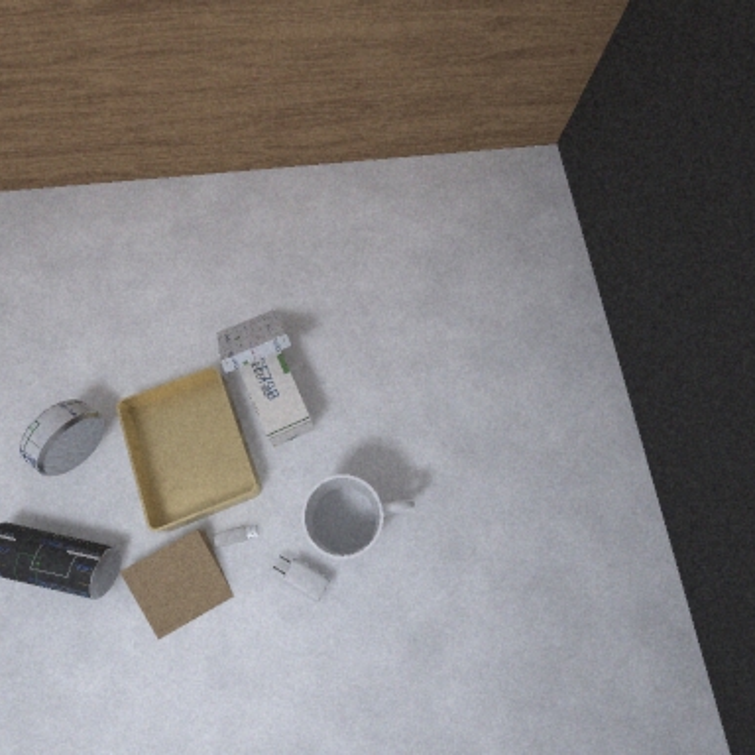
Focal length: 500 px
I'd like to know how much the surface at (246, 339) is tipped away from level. 46 degrees.
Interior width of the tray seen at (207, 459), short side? 12 cm.
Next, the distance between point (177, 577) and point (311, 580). 14 cm.
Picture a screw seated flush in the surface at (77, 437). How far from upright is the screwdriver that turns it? 90 degrees.
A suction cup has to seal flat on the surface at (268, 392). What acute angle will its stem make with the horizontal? 90 degrees.
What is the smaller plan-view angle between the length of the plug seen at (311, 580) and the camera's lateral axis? 29 degrees.
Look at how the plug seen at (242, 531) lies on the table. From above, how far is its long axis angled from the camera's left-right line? 15 degrees.
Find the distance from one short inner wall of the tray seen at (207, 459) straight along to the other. 15 cm.
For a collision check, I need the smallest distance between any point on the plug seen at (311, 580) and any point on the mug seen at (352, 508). 2 cm.
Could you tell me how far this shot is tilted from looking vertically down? 18 degrees.
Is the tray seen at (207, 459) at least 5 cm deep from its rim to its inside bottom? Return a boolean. False
